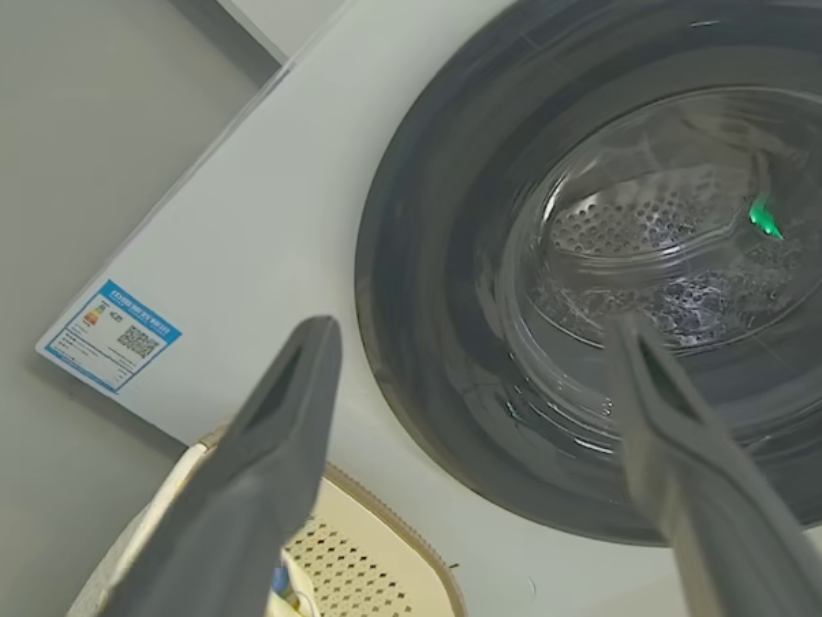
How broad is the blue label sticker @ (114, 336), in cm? The width across the blue label sticker @ (114, 336) works out to 6.4 centimetres.
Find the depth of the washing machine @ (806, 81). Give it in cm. The depth of the washing machine @ (806, 81) is 38.3 centimetres.
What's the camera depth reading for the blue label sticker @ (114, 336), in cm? The camera is separated from the blue label sticker @ (114, 336) by 51.6 centimetres.
